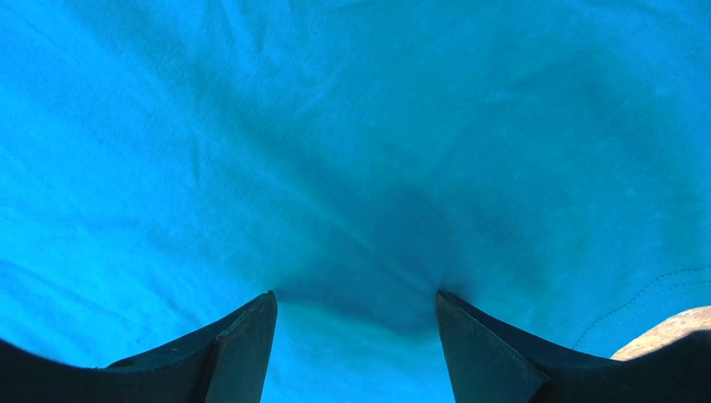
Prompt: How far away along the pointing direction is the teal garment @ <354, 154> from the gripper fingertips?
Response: 0.021 m along the approach axis.

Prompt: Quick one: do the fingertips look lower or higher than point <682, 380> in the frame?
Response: The fingertips are higher in the frame.

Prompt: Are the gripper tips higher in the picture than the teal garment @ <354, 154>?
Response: No.

